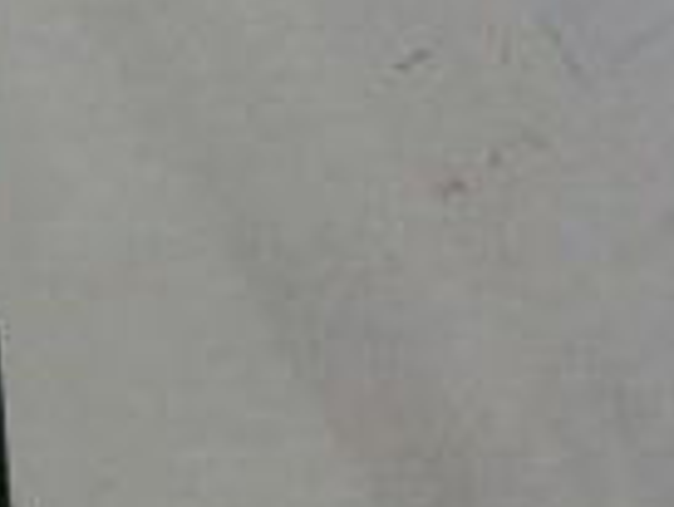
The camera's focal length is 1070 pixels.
Input: How far does the camera sit from point 558,179?
Output: 226 mm.
Input: Less than 150 mm from the camera: is that where point 632,455 is?
Output: No.
Input: what depth is point 214,278 at
Output: 221 mm.
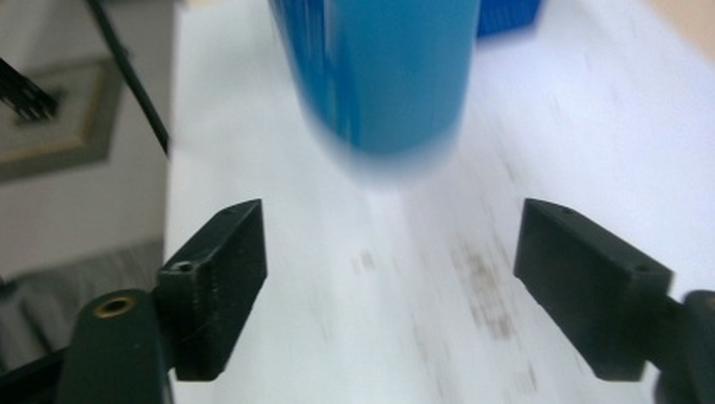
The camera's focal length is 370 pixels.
Input: How far does the camera sit from point 474,234?
Output: 274 mm.
Input: Less than 800 mm from the camera: is that where point 171,39 is?
Output: No.
Input: what depth is point 628,108 at
Output: 309 mm.
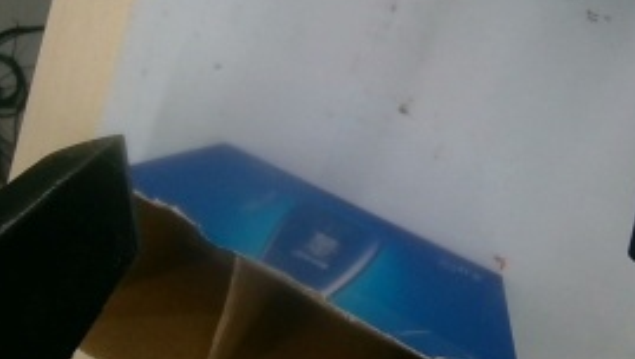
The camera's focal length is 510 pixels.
Input: How far does the camera sit from point 237,270?
Output: 265 mm.
Input: Less than 700 mm from the camera: is that where point 121,305 is?
Output: Yes.
Input: what depth is point 480,100 at
Output: 366 mm.
